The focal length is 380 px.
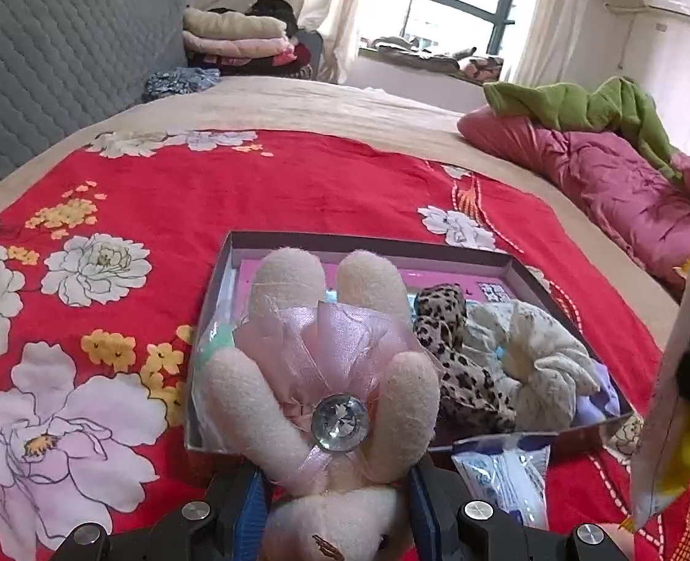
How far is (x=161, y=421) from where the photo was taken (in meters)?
0.194

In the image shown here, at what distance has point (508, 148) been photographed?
3.290 feet

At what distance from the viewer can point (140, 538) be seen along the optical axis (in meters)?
0.060

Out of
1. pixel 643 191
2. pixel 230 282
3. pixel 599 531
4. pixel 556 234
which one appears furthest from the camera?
pixel 643 191

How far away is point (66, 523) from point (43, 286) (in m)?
0.217

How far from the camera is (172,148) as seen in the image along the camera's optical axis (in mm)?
539

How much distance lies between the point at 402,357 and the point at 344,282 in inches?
1.23

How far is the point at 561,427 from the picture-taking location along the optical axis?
7.82 inches

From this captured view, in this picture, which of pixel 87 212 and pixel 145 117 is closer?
pixel 87 212

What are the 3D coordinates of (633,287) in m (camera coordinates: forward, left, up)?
(0.537, -0.518, 0.010)

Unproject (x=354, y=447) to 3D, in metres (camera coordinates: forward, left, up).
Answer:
(0.095, -0.003, -0.045)

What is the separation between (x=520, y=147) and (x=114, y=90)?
1.180m

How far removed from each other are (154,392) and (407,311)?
0.579 feet

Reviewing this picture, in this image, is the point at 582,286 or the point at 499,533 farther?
the point at 582,286

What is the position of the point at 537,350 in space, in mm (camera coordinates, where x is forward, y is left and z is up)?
(230, -131, -44)

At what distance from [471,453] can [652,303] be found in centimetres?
60.0

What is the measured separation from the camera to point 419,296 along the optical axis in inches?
9.58

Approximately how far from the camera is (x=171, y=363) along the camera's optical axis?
226 millimetres

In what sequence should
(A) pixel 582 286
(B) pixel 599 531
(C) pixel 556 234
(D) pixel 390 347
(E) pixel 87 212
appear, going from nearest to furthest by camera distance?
(B) pixel 599 531, (D) pixel 390 347, (E) pixel 87 212, (A) pixel 582 286, (C) pixel 556 234

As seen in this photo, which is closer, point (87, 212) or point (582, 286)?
point (87, 212)

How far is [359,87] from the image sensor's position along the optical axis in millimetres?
2636

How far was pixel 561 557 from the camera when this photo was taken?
5.4cm

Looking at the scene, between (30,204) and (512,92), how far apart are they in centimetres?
114.5
